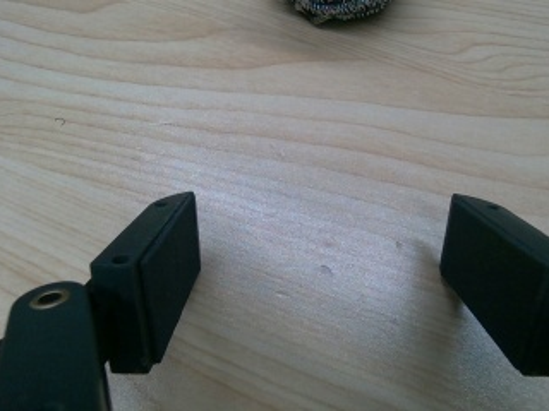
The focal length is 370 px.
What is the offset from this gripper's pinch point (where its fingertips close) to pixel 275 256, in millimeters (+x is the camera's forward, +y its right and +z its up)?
(-4, -14, -8)

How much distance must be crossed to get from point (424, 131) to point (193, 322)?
96 mm

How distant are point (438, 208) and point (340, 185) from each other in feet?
0.10

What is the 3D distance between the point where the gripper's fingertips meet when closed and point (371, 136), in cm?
3.8

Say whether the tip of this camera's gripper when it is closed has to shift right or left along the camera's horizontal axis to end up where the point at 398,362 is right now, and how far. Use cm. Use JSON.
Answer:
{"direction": "right", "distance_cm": 1.8}

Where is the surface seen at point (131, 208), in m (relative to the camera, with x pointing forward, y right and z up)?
(0.117, -0.044, -0.001)

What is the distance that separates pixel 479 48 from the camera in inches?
5.68

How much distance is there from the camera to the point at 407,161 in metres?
0.12

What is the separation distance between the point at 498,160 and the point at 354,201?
52 millimetres

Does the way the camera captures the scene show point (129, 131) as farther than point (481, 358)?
Yes

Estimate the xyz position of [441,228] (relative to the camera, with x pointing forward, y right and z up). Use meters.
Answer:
(0.109, 0.050, -0.007)

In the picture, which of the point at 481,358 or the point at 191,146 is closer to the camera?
the point at 481,358

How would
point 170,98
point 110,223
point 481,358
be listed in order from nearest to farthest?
point 481,358, point 110,223, point 170,98

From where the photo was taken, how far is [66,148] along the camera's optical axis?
5.05 inches

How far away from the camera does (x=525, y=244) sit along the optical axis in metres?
0.07

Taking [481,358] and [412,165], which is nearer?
[481,358]

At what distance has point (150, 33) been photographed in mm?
154

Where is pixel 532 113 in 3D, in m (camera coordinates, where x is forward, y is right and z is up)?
(0.128, 0.092, 0.033)

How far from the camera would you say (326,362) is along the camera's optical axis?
3.69 inches

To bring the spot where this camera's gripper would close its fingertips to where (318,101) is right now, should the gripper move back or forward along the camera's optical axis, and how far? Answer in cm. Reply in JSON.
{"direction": "forward", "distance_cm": 2.2}

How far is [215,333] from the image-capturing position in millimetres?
98

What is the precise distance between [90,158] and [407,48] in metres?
0.12

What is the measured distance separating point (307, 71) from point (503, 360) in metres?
0.11

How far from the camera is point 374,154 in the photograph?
0.12m

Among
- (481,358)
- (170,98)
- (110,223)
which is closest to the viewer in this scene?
(481,358)

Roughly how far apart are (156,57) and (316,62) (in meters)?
0.06

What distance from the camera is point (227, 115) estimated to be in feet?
0.43
